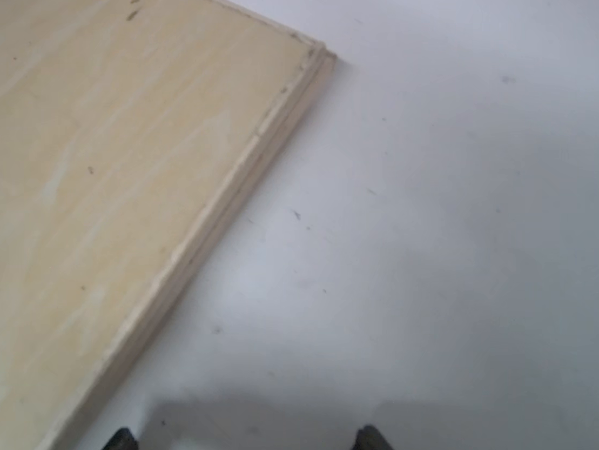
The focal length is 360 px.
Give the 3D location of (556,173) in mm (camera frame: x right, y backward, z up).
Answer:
(86, -141, 16)

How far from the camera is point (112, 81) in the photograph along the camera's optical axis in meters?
0.11

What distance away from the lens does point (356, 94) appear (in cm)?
14.6

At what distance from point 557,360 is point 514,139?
0.07 m

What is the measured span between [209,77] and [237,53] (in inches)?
0.49

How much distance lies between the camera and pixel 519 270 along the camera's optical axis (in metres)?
0.12

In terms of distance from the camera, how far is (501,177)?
138 millimetres

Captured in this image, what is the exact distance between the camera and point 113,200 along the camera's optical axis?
0.309 feet

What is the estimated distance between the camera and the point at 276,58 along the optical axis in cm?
11.8

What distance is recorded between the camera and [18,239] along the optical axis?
0.09 meters

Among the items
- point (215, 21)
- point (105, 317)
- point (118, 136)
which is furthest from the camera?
point (215, 21)

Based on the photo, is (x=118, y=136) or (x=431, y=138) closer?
(x=118, y=136)

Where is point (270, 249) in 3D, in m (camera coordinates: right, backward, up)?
(-0.010, -0.116, -0.007)

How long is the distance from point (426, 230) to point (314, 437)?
69 mm

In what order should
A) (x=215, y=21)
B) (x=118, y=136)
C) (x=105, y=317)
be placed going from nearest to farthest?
(x=105, y=317)
(x=118, y=136)
(x=215, y=21)

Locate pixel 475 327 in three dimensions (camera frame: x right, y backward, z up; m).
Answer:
(0.050, -0.115, -0.028)

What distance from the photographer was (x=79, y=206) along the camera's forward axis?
0.303 ft

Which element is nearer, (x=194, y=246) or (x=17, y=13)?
(x=194, y=246)

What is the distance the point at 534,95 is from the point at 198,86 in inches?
4.98

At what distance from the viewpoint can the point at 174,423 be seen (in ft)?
0.31

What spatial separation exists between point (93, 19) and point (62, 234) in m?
0.07

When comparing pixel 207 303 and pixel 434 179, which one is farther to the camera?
pixel 434 179
